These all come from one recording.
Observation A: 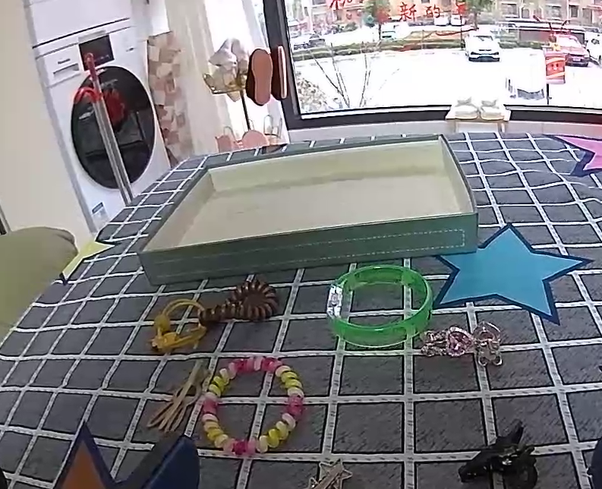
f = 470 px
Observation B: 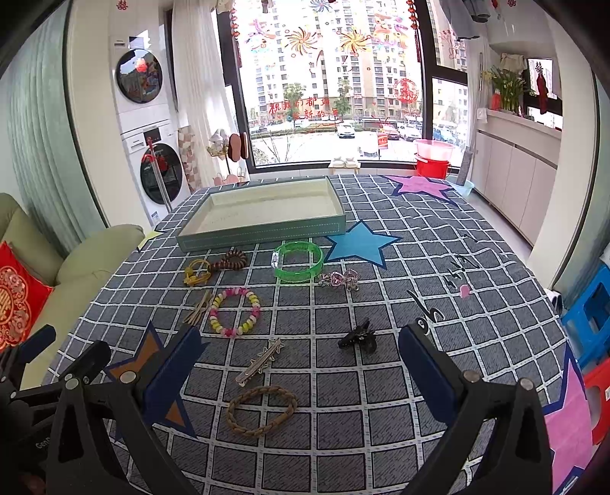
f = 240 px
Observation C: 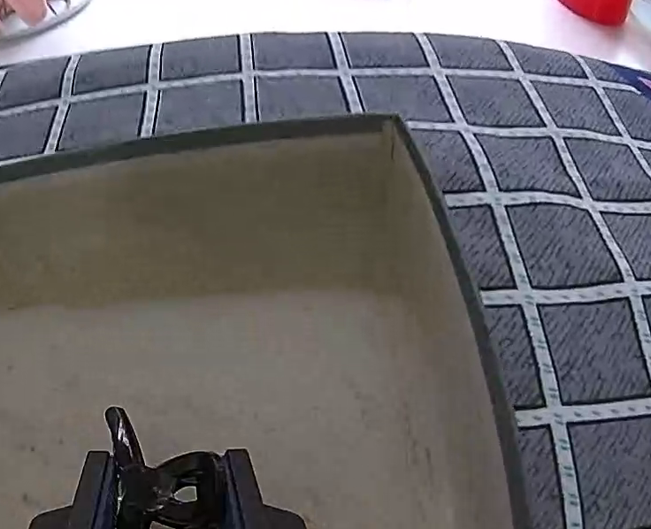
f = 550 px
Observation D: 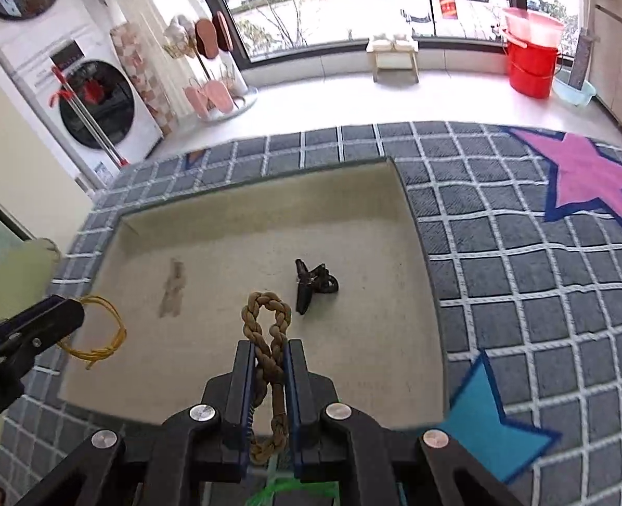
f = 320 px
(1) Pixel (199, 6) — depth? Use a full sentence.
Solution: The range from the camera to pixel (199, 6) is 132.8 centimetres.
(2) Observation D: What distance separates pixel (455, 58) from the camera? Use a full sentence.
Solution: The depth of pixel (455, 58) is 145.6 centimetres.
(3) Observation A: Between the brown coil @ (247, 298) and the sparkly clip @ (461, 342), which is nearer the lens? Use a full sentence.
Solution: From the camera's viewpoint, the closer of the sparkly clip @ (461, 342) and the brown coil @ (247, 298) is the sparkly clip.
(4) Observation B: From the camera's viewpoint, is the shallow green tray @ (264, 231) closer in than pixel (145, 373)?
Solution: no
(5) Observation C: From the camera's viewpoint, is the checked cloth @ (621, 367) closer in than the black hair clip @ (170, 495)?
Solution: no
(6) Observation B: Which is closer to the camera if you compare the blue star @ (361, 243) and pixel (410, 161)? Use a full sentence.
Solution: Out of the blue star @ (361, 243) and pixel (410, 161), closest to the camera is the blue star @ (361, 243).
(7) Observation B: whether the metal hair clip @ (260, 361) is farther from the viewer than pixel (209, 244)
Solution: no
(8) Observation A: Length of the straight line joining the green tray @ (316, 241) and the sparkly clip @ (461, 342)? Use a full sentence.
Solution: A straight line from the green tray @ (316, 241) to the sparkly clip @ (461, 342) would be 14.7 centimetres long.
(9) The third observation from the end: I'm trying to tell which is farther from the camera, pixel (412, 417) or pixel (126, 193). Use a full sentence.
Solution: Between pixel (412, 417) and pixel (126, 193), the object deeper in the scene is pixel (126, 193).
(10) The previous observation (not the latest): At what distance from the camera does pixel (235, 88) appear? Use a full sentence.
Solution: From the lens, pixel (235, 88) is about 22.5 centimetres away.
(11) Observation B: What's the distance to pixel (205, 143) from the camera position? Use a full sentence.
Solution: The range from the camera to pixel (205, 143) is 181.9 centimetres.
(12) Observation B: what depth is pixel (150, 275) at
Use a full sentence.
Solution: From where the picture was taken, pixel (150, 275) is about 34.4 centimetres away.
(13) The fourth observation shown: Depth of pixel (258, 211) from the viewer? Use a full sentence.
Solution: From where the picture was taken, pixel (258, 211) is about 28.8 centimetres away.
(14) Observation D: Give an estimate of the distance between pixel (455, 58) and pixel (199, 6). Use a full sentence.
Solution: The distance separating pixel (455, 58) and pixel (199, 6) is roughly 146.6 centimetres.
